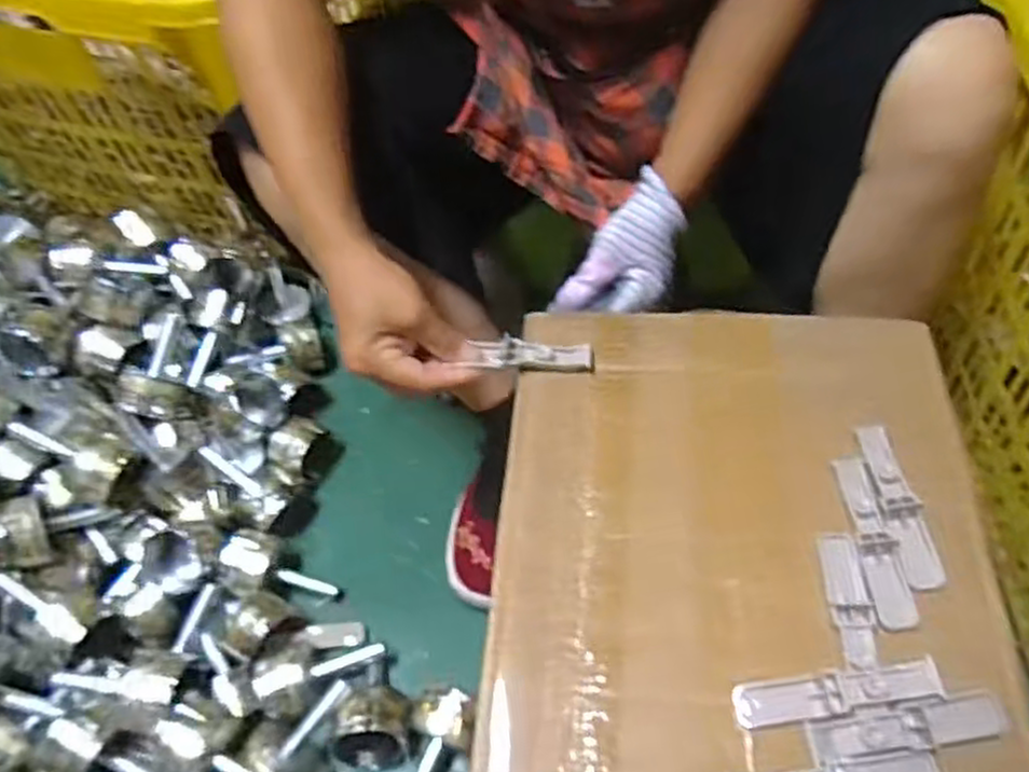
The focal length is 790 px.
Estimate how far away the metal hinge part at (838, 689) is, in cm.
39.0
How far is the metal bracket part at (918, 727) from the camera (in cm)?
38.1
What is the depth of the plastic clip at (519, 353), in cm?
52.6
